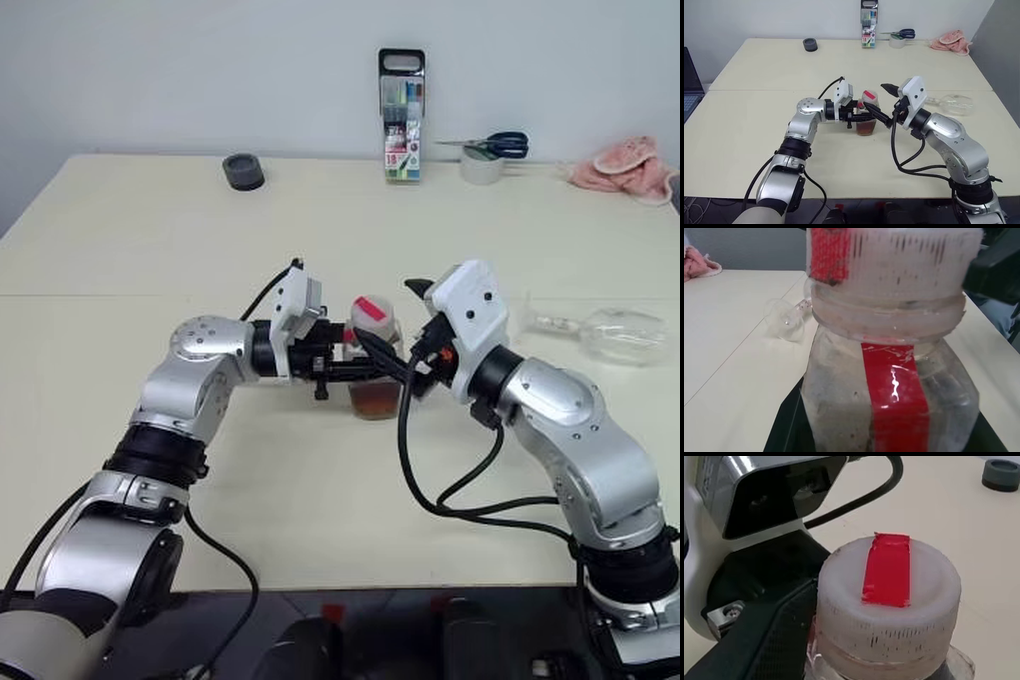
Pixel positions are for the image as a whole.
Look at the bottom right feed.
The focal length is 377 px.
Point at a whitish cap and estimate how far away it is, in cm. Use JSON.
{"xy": [887, 635], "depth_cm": 9.6}
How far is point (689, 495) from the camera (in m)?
0.136
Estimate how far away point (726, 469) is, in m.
0.113
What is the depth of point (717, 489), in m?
0.120
